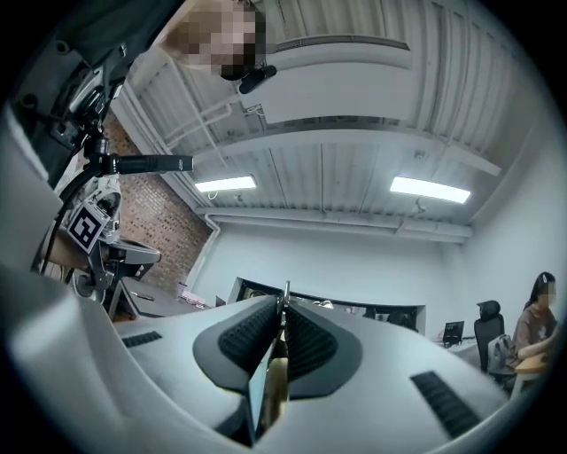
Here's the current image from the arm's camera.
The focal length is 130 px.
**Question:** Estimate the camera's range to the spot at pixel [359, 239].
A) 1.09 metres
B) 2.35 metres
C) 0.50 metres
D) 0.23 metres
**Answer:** B

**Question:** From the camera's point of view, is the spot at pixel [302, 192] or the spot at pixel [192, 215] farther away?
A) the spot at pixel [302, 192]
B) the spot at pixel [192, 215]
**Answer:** B

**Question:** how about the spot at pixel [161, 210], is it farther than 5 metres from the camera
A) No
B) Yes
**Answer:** A

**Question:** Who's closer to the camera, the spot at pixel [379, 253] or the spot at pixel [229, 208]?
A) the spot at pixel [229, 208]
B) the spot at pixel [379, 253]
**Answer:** B

